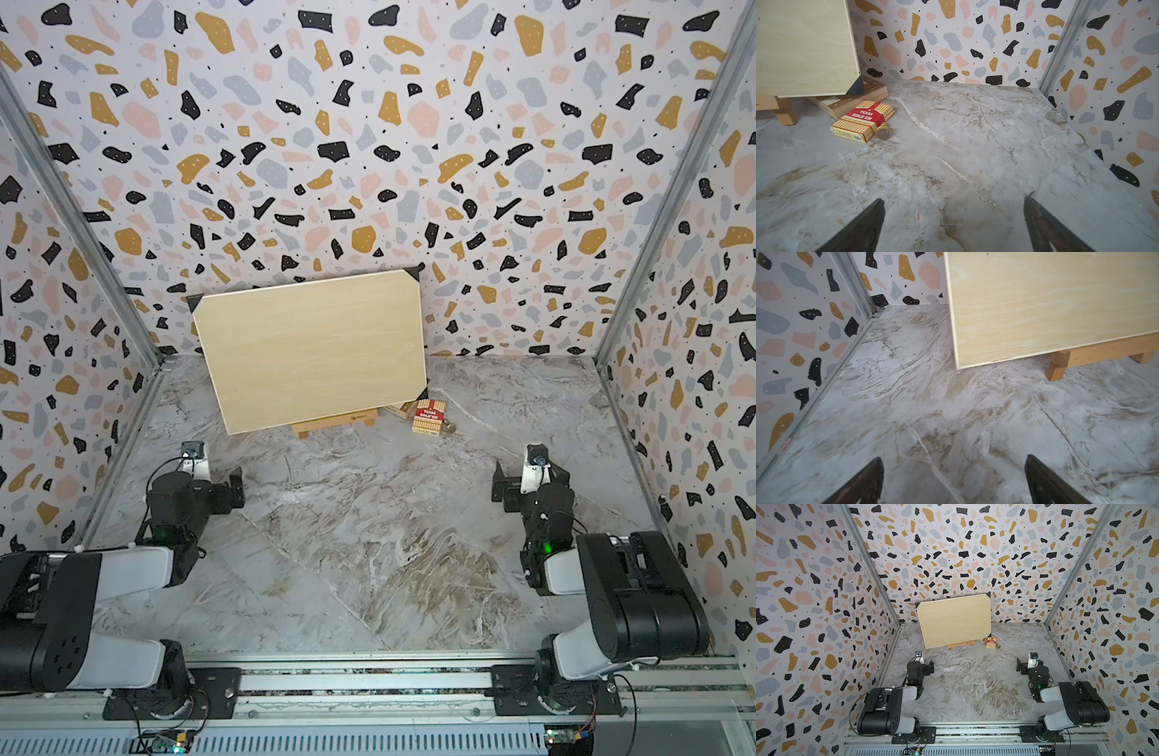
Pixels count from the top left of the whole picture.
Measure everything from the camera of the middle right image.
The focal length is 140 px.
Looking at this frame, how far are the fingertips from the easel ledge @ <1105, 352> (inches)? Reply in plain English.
The easel ledge @ <1105, 352> lies roughly 8.7 in from the fingertips.
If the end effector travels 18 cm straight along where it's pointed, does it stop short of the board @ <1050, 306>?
No.
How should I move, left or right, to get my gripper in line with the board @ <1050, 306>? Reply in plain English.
Relative to the end effector, the board @ <1050, 306> falls on the right.
